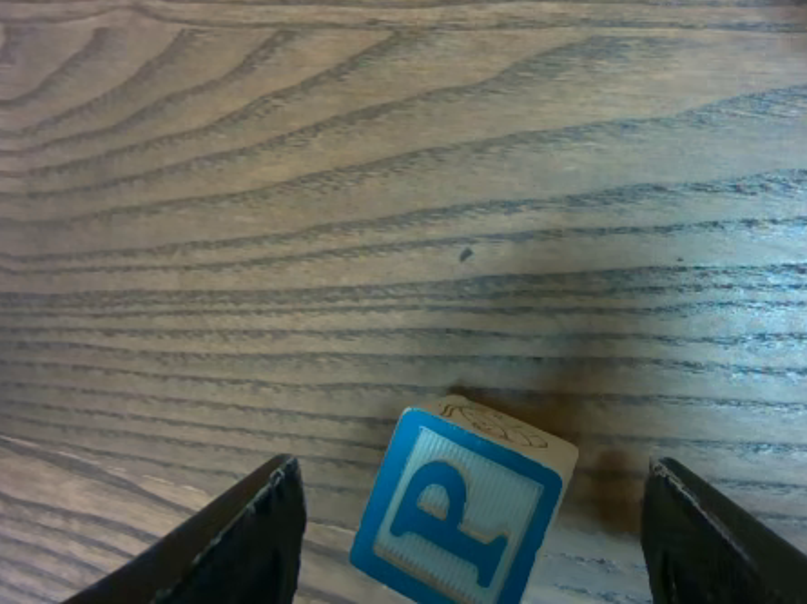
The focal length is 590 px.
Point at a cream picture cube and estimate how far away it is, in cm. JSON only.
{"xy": [472, 470], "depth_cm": 9.6}
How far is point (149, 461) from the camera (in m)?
0.148
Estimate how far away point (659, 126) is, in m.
0.128
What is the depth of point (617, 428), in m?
0.121
